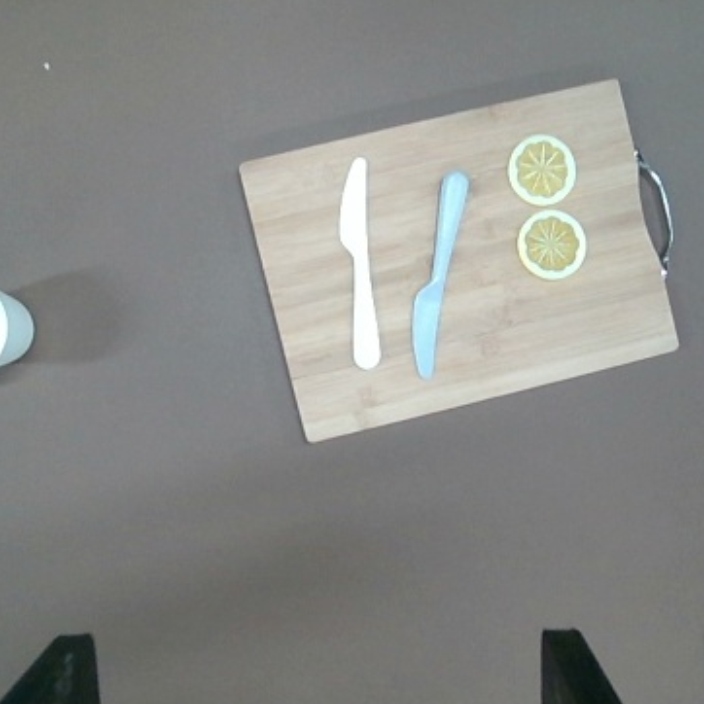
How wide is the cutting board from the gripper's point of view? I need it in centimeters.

32.1 cm

